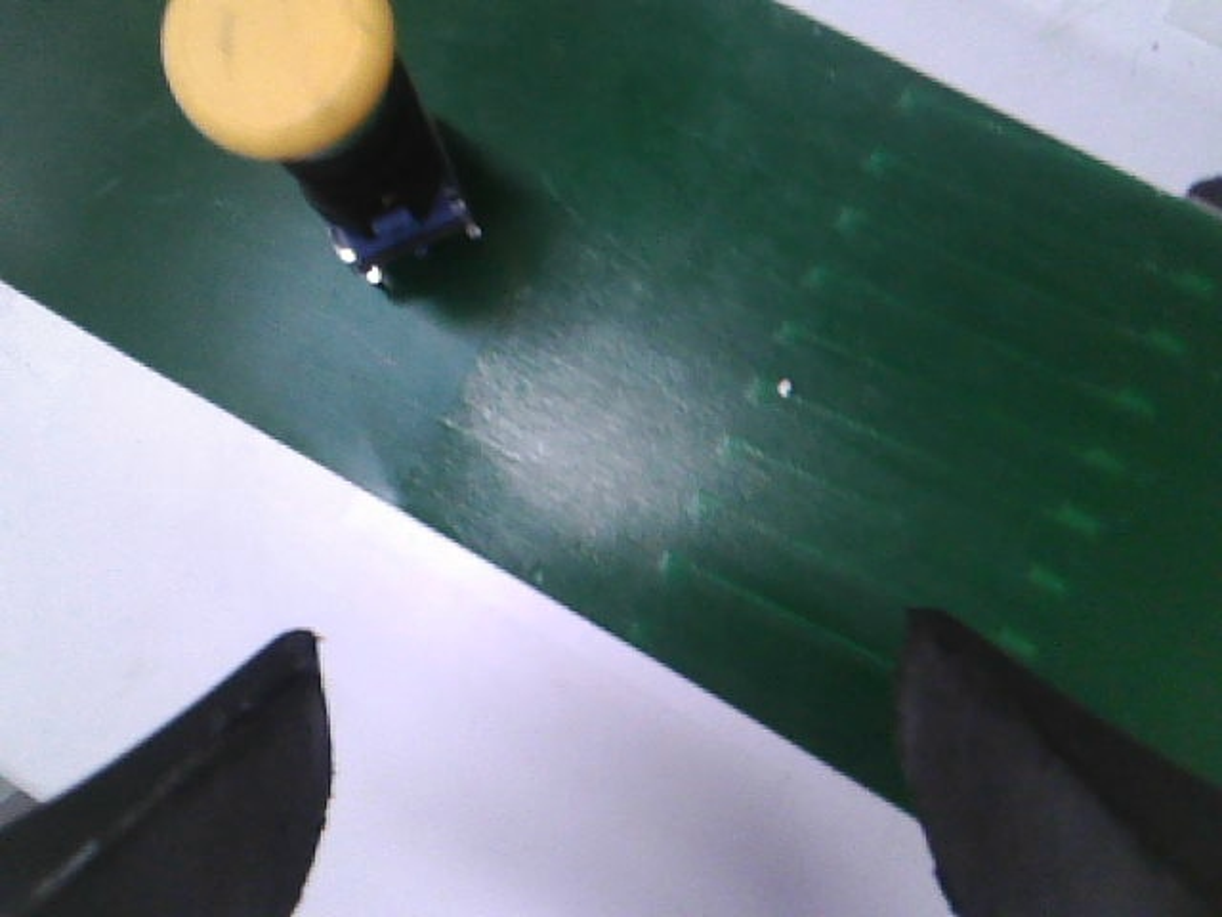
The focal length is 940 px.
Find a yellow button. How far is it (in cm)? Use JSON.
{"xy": [277, 77], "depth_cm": 14.9}
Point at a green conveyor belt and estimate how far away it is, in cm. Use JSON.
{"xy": [804, 352], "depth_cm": 21.7}
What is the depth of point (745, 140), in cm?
22.3
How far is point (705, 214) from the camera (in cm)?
22.2
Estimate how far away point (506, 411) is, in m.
0.220
